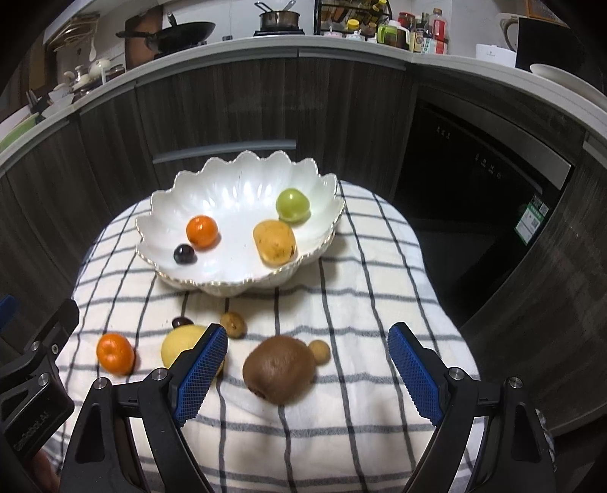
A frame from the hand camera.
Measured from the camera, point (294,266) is 21.6 cm away.
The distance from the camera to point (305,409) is 18.1 cm.
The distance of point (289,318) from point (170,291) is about 16.0 cm.
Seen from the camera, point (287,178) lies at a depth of 37.5 cm.
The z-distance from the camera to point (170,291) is 26.5 cm.
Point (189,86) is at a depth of 54.5 cm.
